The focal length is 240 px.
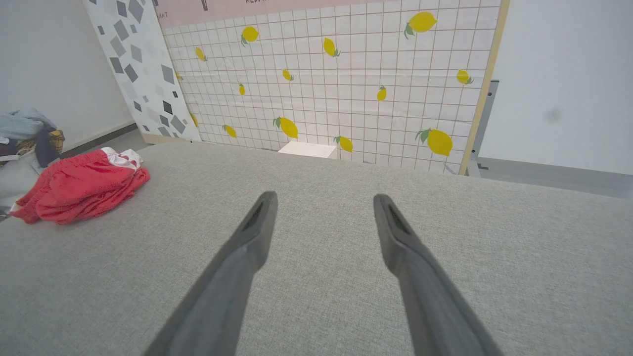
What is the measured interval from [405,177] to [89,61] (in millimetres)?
2111

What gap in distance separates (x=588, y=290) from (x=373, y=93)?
72.5 centimetres

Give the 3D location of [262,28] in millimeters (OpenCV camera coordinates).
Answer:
(-188, -522, 858)

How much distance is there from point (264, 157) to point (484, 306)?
1.297 ft

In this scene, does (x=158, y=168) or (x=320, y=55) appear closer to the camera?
(x=158, y=168)

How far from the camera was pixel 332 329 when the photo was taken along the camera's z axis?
0.195 meters

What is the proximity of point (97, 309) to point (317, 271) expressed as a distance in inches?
8.60

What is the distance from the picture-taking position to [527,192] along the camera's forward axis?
0.330 meters

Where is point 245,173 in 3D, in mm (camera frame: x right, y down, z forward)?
(-121, -5, 419)

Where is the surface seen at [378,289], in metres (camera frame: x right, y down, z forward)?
(0.055, 0.102, 0.219)

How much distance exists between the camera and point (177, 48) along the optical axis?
3.443 feet

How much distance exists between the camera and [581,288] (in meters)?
0.203

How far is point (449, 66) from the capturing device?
0.690 meters

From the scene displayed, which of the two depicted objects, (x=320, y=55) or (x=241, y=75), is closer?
(x=320, y=55)

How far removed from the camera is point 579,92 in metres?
0.725

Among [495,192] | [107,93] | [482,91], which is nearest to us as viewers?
[495,192]

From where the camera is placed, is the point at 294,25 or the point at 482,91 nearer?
the point at 482,91

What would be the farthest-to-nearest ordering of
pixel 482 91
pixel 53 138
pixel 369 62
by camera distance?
pixel 53 138, pixel 369 62, pixel 482 91

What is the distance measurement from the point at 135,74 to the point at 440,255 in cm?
158.6

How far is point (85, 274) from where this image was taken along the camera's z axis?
26.5 centimetres

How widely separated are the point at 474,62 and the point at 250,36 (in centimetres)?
73.8

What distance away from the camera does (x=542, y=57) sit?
0.722 m

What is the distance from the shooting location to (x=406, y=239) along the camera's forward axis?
8.2cm
